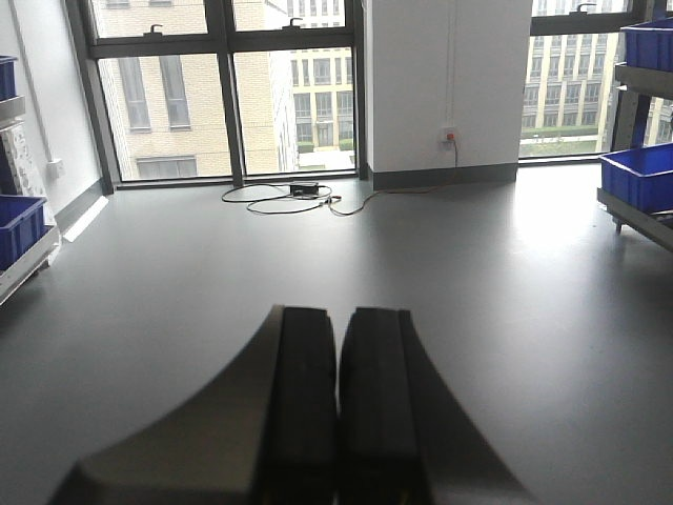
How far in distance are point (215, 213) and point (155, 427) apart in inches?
121.76

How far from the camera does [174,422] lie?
0.268ft

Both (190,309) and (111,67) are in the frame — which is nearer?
(190,309)

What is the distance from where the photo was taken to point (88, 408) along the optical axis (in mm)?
1511

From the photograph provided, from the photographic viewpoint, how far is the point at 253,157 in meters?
3.582

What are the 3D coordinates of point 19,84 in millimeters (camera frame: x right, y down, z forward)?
(-1548, -738, 2651)

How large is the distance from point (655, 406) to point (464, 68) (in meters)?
2.224

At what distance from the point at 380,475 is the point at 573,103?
12.366 ft

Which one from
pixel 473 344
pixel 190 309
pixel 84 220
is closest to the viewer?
pixel 473 344

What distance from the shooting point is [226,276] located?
2.278 meters

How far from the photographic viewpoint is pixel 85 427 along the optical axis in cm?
143.7

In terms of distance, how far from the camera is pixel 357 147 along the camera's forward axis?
348.9 cm

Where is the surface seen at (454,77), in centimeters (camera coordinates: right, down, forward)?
(77.3, -90.4, 308.4)

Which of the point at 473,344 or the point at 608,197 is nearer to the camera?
the point at 473,344

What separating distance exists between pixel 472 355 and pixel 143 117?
2.781 m

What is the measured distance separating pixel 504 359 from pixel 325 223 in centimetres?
140.2

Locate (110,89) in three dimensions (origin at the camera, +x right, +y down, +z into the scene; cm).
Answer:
(-141.0, -92.6, 345.1)

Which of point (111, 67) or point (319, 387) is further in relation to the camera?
point (111, 67)

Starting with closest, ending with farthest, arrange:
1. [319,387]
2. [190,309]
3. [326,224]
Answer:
1. [319,387]
2. [190,309]
3. [326,224]

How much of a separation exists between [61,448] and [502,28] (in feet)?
9.603

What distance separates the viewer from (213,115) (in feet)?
11.463

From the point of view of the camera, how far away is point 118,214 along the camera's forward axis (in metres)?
3.242

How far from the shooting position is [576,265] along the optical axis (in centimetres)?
211.9
